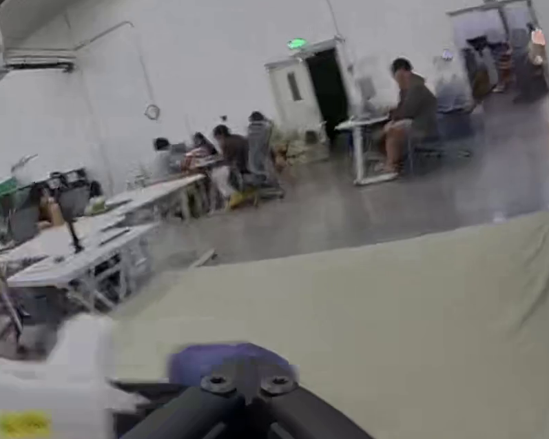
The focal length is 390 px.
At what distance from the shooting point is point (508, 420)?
20.83 inches

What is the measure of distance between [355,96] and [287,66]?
1417 millimetres

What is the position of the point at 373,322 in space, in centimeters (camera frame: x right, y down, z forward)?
(25.4, 26.2, 96.2)

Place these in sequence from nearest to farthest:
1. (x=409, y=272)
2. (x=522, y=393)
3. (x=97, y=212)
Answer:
(x=522, y=393)
(x=409, y=272)
(x=97, y=212)

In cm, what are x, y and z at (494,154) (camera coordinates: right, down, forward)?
(273.3, -75.0, 433.9)

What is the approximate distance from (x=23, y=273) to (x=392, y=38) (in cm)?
675.8

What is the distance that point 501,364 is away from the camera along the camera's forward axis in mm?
659

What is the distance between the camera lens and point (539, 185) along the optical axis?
2947 mm

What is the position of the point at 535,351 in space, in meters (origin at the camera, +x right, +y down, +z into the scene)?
(0.519, 0.269, 0.646)

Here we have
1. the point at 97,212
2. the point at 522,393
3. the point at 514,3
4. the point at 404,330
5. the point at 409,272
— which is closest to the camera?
the point at 522,393

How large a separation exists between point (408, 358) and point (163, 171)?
485.7 cm

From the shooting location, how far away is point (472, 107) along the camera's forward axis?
553.4 cm

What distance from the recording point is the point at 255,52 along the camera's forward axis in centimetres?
702.8

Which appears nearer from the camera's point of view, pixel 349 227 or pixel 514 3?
pixel 349 227

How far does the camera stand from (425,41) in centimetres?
614.6

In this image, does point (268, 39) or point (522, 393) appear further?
point (268, 39)

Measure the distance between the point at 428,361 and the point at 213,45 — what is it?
7.603 meters

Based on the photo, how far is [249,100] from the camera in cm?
738.7

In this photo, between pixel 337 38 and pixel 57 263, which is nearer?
pixel 57 263

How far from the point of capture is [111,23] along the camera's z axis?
24.687 ft

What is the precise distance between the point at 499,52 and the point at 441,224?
5.104 m

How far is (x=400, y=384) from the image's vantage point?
713 millimetres

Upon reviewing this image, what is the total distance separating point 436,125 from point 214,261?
2.759 m
